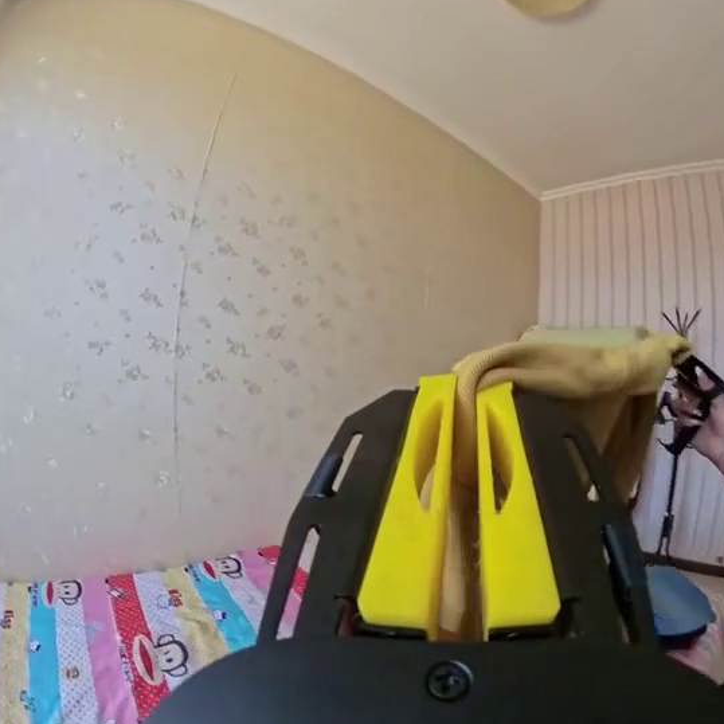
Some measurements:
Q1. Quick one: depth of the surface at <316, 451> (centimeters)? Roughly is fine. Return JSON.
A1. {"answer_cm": 138}

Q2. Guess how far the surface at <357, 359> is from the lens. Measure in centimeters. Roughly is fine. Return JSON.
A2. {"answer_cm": 149}

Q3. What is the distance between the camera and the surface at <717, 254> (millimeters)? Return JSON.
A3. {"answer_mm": 1439}

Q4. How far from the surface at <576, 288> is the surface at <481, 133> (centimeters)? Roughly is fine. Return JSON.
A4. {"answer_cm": 112}

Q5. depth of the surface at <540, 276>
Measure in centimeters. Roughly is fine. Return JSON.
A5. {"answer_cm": 232}

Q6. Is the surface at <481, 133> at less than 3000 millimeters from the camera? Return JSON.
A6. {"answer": true}

